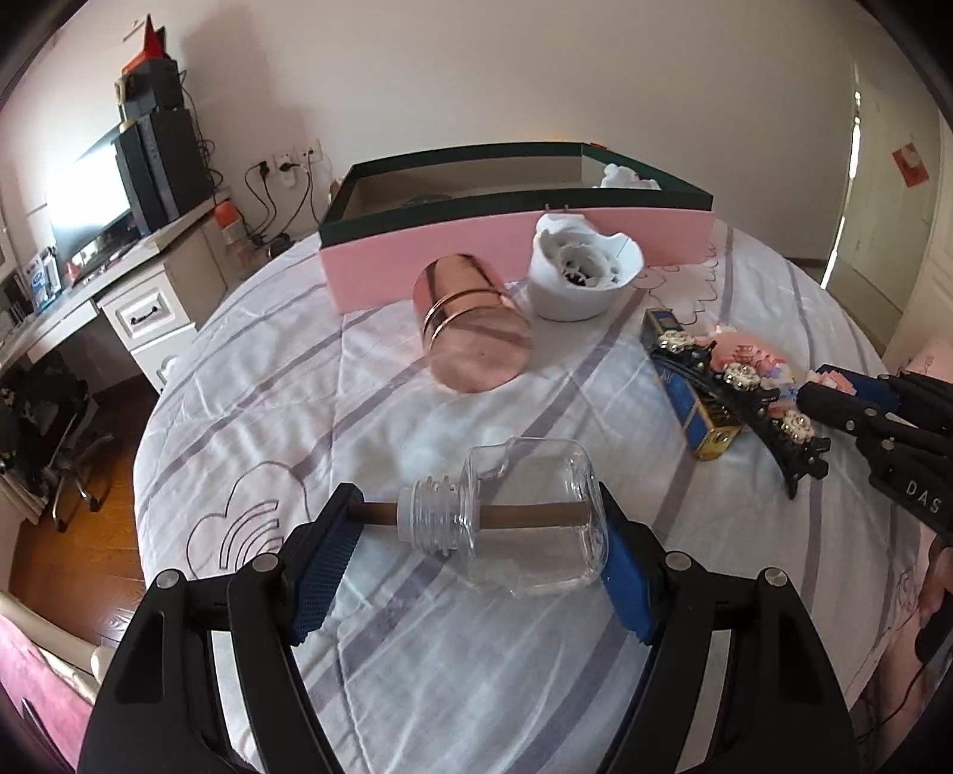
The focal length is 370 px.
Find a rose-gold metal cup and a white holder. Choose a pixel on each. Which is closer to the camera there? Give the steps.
Rose-gold metal cup: pixel (477, 340), depth ≈ 14.4 cm
White holder: pixel (581, 270), depth ≈ 17.9 cm
Comparison: 14.4 < 17.9
Closer to the camera: rose-gold metal cup
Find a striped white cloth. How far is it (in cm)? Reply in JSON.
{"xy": [289, 399], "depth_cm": 16.3}
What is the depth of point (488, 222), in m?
0.195
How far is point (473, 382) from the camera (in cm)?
15.5
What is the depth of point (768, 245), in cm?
159.2
